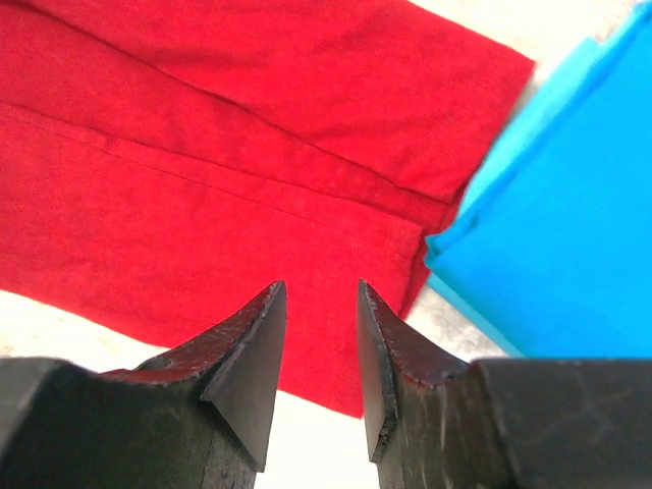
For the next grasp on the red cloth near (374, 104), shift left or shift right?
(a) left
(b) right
b
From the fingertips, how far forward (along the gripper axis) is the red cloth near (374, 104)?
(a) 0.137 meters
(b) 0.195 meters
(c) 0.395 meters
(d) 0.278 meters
a
